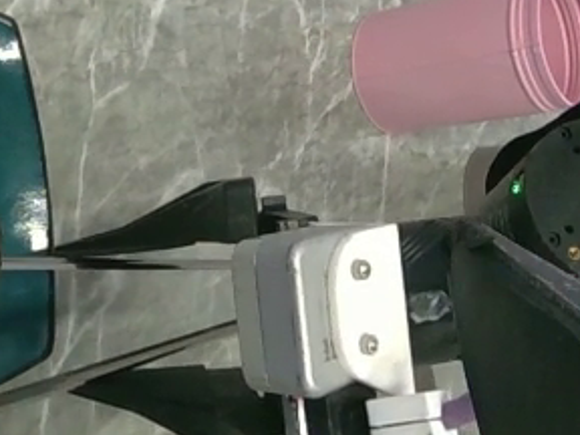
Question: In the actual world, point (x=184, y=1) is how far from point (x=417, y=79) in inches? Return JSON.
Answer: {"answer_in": 7.8}

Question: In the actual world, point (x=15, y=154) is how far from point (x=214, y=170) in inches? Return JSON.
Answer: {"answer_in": 6.1}

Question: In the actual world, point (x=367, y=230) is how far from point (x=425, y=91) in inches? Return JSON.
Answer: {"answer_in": 15.9}

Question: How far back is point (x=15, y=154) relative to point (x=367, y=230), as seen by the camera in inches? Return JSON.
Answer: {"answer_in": 6.3}

